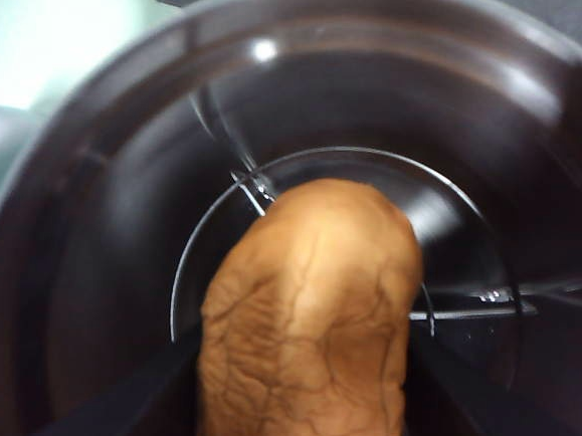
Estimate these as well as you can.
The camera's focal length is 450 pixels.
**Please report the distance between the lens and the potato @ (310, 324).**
9.0 centimeters

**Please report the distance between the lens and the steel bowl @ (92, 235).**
13.8 centimeters

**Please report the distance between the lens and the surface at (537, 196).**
13.8 centimeters

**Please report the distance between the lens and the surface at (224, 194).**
16.7 centimeters

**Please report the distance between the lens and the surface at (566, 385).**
12.8 centimeters

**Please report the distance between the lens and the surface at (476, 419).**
7.3 centimeters

